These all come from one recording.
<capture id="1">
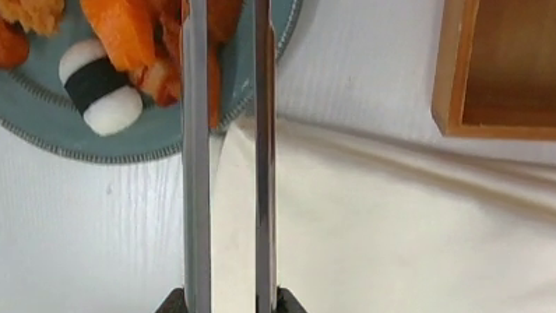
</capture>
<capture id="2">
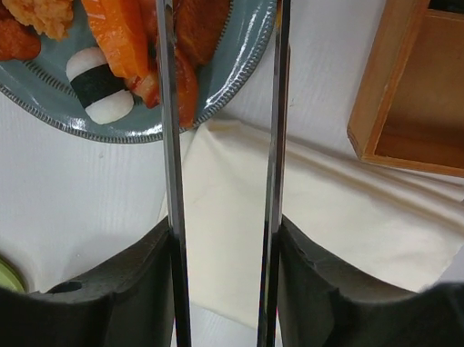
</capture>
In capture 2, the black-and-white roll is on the left.
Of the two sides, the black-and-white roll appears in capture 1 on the left.
